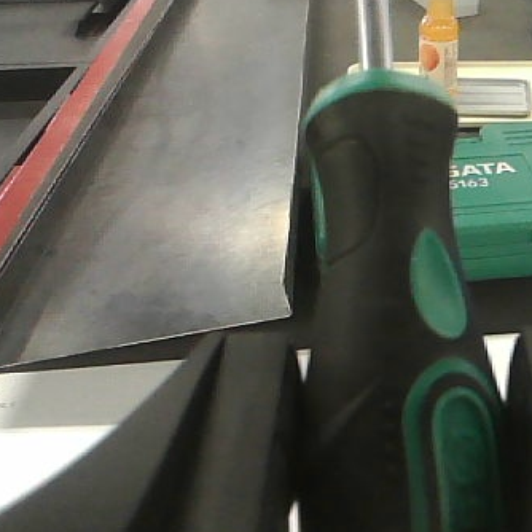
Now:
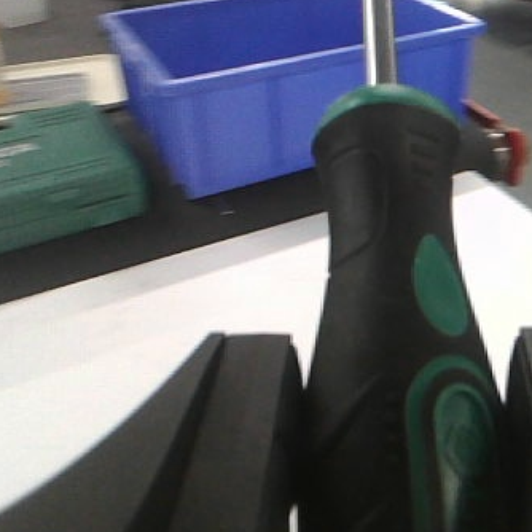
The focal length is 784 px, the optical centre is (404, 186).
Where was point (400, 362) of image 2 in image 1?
on the gripper
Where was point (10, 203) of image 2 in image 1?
[499, 233]
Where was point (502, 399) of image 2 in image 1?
on the gripper
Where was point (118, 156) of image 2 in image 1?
out of view
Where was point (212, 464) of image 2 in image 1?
on the gripper
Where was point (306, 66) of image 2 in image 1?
out of view
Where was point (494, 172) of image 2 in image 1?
out of view
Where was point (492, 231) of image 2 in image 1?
out of view
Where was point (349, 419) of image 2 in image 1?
on the gripper
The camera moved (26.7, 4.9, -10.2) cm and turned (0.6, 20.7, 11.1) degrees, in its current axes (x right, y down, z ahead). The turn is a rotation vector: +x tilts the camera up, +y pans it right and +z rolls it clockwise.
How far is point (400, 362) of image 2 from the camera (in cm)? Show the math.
In image 1: it moves with the camera, so can't triangulate
Depth by eye: about 10.2 cm
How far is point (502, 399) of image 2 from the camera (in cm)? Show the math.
In image 1: it moves with the camera, so can't triangulate
Depth by eye: about 10.9 cm
